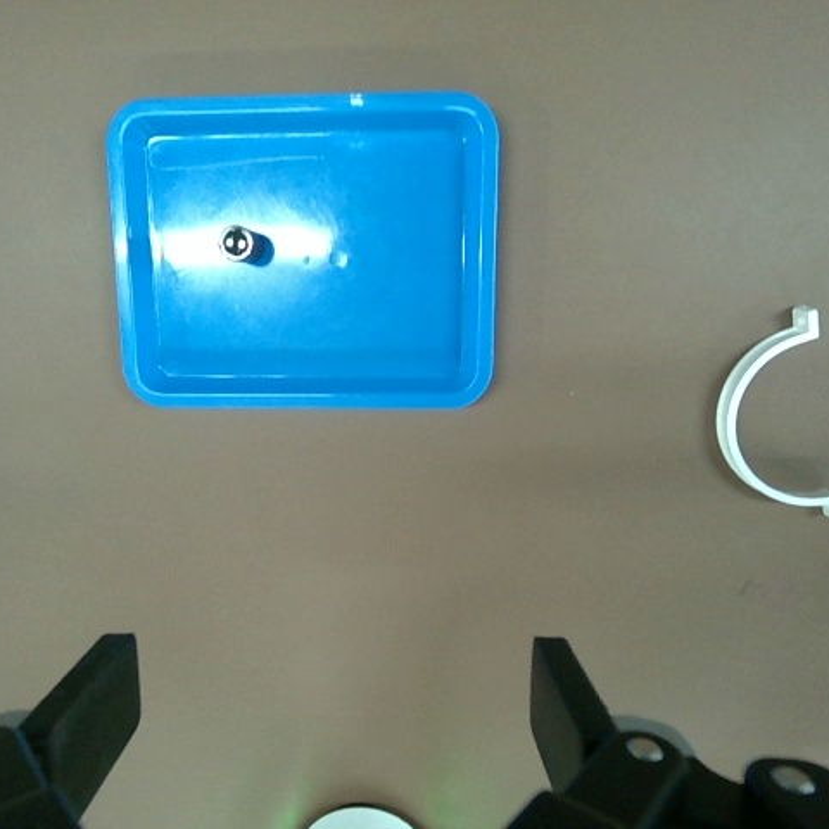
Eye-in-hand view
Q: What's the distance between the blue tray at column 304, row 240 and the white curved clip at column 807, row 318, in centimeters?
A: Approx. 44.5 centimeters.
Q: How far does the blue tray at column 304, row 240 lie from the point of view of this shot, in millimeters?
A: Approx. 604 millimeters.
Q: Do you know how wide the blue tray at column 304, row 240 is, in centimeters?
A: Approx. 33.2 centimeters.
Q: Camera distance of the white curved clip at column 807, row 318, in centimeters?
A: Approx. 57.4 centimeters.
